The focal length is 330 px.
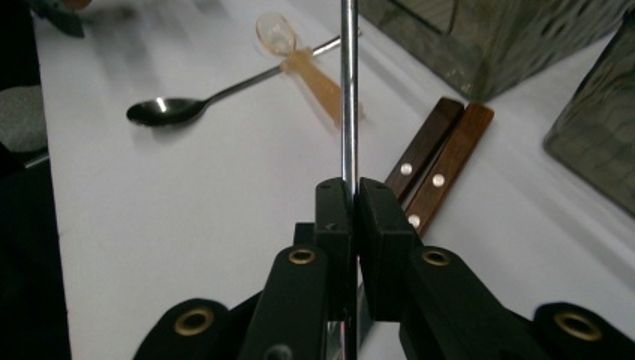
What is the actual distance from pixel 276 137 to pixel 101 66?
197 mm

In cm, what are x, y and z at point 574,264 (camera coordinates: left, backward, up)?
(-11.9, -14.9, -3.9)

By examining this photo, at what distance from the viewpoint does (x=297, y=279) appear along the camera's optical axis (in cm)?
6.2

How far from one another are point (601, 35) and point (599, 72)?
116 millimetres

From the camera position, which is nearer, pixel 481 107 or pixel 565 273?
pixel 565 273

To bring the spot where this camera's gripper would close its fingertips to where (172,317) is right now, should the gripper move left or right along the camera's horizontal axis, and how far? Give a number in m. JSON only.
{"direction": "left", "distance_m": 0.034}

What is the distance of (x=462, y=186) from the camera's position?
178 millimetres

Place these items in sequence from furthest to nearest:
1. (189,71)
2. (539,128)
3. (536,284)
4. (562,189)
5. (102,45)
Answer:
(102,45)
(189,71)
(539,128)
(562,189)
(536,284)

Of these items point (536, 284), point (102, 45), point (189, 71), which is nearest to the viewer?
point (536, 284)

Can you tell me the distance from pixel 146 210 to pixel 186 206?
1.03 inches

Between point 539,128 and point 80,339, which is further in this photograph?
point 539,128

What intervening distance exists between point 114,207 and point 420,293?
0.203 m

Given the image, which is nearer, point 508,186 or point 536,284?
point 536,284

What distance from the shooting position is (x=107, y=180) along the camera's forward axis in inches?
8.49

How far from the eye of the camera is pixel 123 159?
224mm

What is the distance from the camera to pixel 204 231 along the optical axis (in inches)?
7.26

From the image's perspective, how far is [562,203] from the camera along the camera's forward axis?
0.541 ft

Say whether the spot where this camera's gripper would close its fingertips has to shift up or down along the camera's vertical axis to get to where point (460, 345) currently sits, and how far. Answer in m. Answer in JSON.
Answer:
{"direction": "down", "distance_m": 0.018}

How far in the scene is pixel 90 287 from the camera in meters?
0.176

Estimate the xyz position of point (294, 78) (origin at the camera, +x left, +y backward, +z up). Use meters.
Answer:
(0.017, -0.243, 0.076)

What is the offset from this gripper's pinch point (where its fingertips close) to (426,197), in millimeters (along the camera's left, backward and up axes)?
(-47, -54, -2)

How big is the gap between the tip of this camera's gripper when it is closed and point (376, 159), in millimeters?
88

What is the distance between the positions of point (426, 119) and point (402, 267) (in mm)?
152

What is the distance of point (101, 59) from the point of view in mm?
295

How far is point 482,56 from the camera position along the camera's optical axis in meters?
0.180

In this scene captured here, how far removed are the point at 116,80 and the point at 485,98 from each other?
0.288m

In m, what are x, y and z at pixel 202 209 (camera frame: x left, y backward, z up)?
(0.068, -0.193, -0.017)
